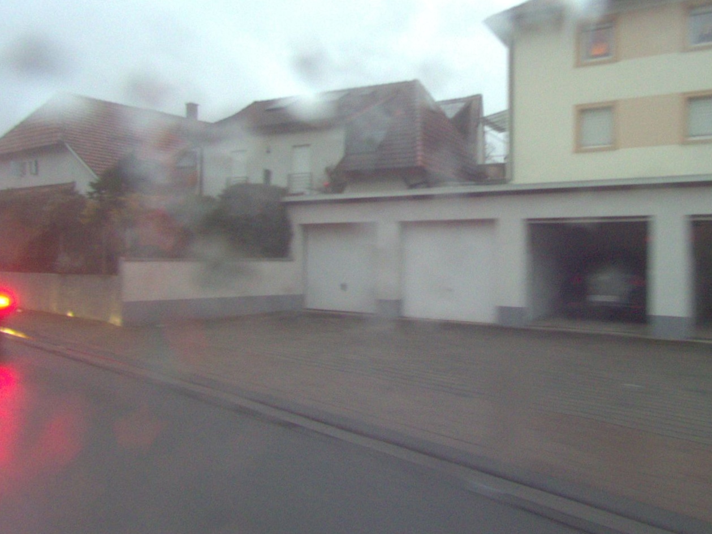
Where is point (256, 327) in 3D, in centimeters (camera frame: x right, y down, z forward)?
(-201, 121, 1198)

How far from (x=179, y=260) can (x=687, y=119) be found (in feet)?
50.1

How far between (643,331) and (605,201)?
8.81ft

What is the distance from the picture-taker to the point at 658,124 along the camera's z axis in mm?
16849

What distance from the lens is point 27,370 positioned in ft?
27.6

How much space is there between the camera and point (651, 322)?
10433mm

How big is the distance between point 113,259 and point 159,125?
91.1 ft

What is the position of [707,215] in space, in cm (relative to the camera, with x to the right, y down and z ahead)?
(587, -83, 882)

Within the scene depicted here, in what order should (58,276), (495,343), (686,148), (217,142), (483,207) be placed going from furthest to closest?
(217,142)
(686,148)
(58,276)
(483,207)
(495,343)

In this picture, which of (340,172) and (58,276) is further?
(340,172)

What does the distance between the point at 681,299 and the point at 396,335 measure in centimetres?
503

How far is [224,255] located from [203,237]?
0.60m

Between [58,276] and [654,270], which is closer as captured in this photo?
[654,270]

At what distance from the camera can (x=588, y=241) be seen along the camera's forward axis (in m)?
14.9

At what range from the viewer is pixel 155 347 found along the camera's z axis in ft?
40.3

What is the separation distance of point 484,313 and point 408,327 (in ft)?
5.36

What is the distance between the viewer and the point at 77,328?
12534 millimetres

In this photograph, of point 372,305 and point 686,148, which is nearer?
point 372,305

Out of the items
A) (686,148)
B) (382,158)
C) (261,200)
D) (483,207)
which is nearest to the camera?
(483,207)

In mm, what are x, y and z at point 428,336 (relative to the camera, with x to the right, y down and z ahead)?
(1379, 1248, 10460)

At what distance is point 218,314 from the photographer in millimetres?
13059

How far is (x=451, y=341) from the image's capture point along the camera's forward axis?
9.67m

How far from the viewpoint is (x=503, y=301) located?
10.9 metres
